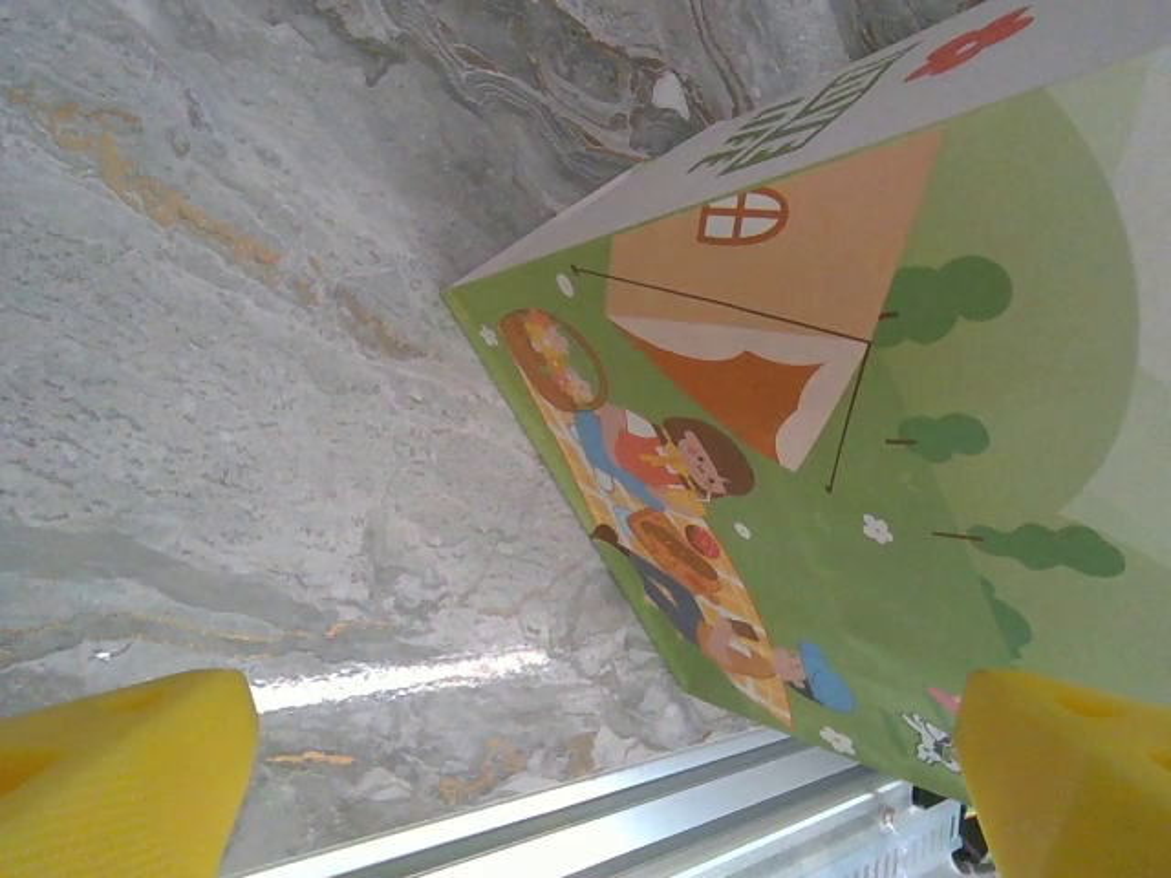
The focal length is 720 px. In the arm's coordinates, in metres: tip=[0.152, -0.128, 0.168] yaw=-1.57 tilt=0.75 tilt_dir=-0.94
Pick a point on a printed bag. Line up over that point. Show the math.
Printed bag: pixel (824, 460)
Spot straight below the gripper: (292, 539)
Error right in the image ≈ 0.079 m
Error up in the image ≈ 0.028 m
Image right, in the arm's axes = (cos(yaw), sin(yaw)) = (cos(-1.57), sin(-1.57)) = (0.001, -1.000)
Image up, in the arm's axes = (-sin(yaw), cos(yaw)) = (1.000, 0.001)
Move = error right × image right + error up × image up = 0.079 × (0.001, -1.000) + 0.028 × (1.000, 0.001) = (0.028, -0.079) m
New position = tip + move = (0.152, -0.128) + (0.028, -0.079) = (0.180, -0.207) m
Distance to move = √(0.028² + (-0.079)²) = 0.084 m
Already lined up (within 0.02 m)? 0.084 ≥ 0.02, so no
